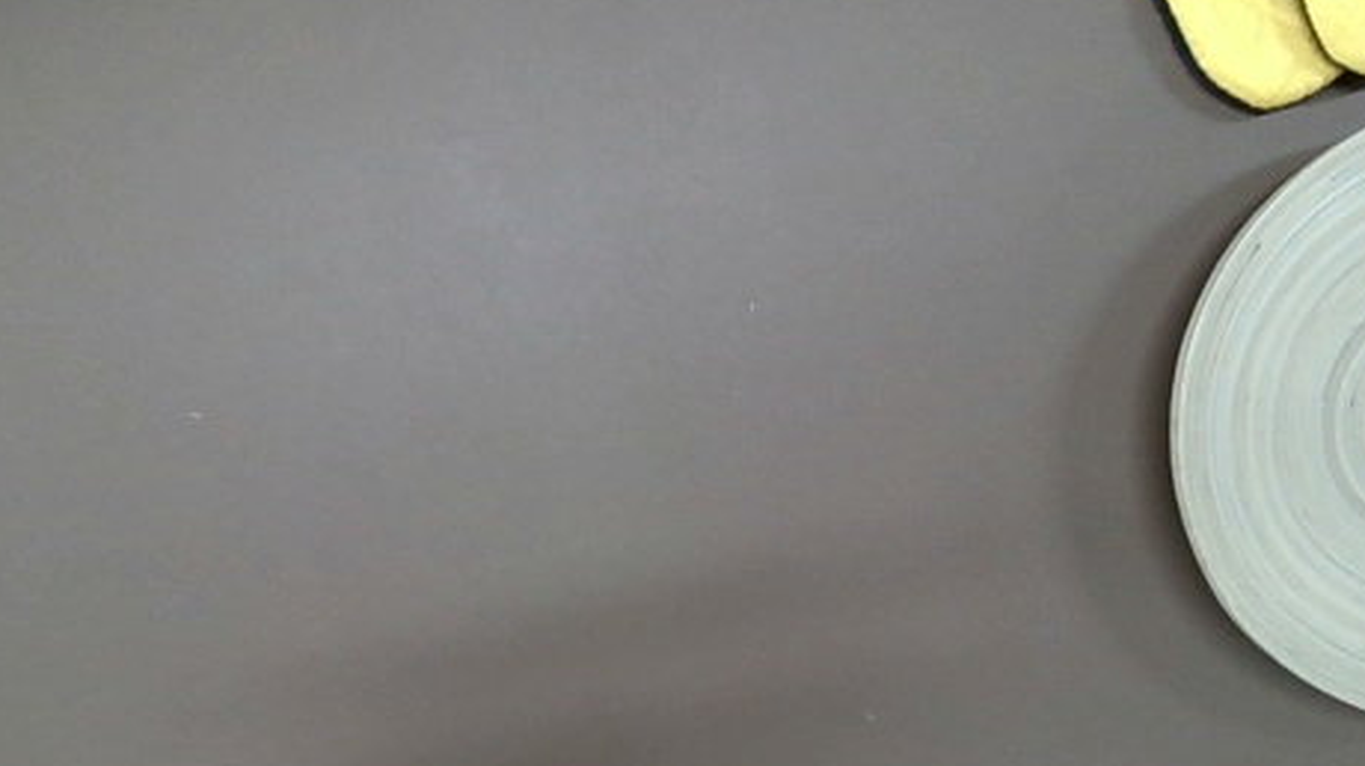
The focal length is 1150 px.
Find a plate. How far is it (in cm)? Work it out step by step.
Location: (1339, 360)
Edge pixels: (1336, 146), (1336, 696)
Size in the image = 696 - 146 = 550 px
True size ≈ 26.0 cm
Distance from the camera = focal length * true size / size in the image = 1150 * 26.0 / 550 = 54.4 cm
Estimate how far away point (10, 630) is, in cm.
58.6
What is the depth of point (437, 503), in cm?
57.3
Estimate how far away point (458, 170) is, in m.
0.556
